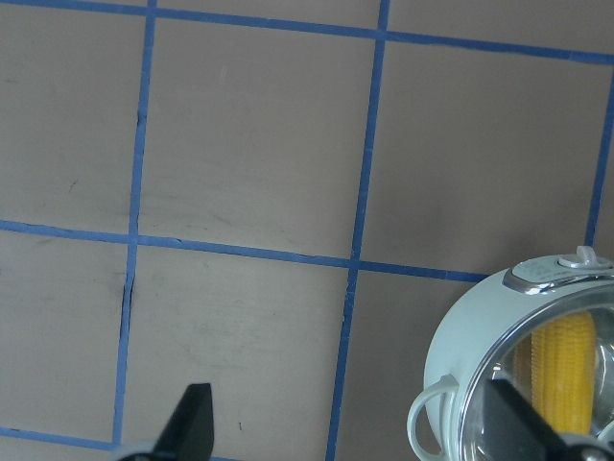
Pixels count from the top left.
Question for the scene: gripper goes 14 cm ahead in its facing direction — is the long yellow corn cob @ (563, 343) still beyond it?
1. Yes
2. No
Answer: 1.
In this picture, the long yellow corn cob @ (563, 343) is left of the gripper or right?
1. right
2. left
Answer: 1.
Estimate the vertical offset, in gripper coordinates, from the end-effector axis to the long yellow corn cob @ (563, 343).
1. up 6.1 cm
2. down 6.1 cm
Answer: 2.
